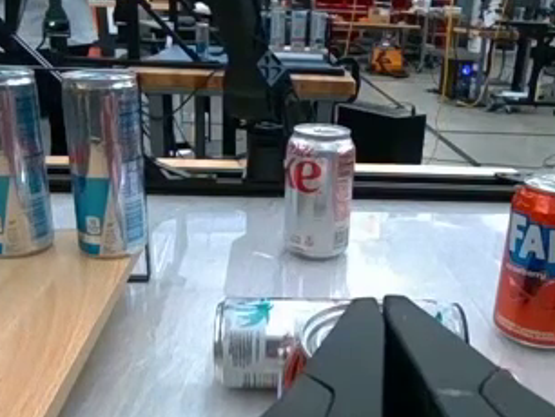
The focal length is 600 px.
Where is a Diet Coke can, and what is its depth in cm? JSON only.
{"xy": [318, 153], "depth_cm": 53.8}
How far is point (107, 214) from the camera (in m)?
0.441
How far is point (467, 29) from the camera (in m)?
4.422
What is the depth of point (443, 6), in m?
4.454
